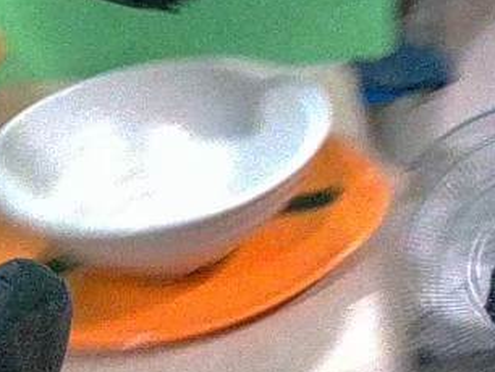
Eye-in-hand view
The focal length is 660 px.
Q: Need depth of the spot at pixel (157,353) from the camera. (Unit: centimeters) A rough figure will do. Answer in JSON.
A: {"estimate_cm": 28}
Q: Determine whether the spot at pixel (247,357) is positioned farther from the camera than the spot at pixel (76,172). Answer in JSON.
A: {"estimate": false}
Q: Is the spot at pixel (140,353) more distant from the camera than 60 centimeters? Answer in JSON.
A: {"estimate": false}
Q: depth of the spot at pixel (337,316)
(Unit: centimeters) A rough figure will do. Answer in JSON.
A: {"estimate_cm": 28}
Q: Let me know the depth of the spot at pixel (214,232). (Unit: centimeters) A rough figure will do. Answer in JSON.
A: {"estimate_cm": 28}
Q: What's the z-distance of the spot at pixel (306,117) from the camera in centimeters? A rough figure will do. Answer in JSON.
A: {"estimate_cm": 32}
